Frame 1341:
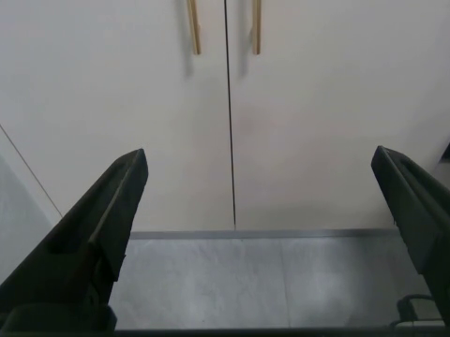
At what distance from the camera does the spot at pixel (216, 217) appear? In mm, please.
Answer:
714
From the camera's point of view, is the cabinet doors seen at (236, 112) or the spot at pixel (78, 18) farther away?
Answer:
cabinet doors seen at (236, 112)
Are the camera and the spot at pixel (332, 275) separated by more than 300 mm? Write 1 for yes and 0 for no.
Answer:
1
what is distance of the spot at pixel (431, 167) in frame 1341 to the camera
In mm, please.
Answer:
593
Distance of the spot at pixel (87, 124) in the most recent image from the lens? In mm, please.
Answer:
535
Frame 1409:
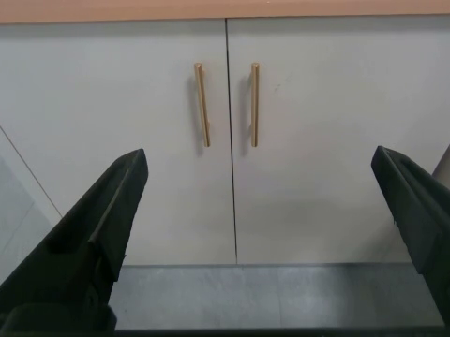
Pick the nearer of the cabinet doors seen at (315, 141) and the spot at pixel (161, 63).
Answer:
spot at pixel (161, 63)
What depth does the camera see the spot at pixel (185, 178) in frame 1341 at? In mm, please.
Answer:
623
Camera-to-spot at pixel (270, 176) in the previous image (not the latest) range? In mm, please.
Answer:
615
